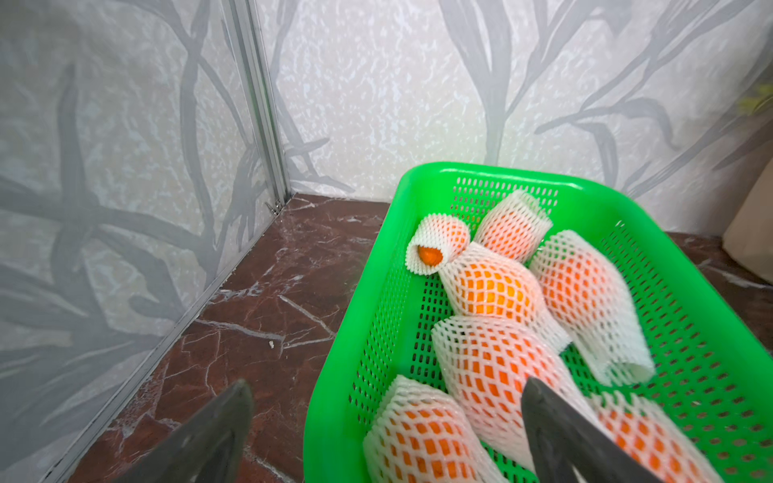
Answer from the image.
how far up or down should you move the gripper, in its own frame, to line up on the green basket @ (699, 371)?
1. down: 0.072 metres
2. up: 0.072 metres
1
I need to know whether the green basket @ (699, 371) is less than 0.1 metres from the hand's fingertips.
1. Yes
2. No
2
